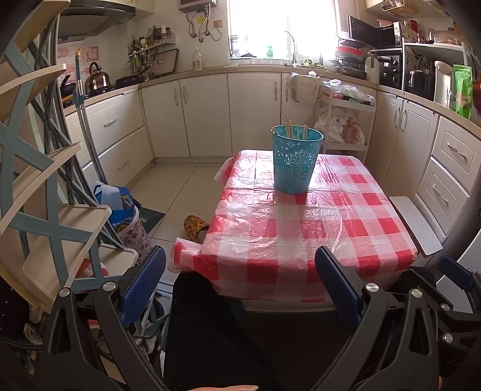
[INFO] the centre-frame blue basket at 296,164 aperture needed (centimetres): 11.2
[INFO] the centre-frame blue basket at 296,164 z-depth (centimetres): 42.7
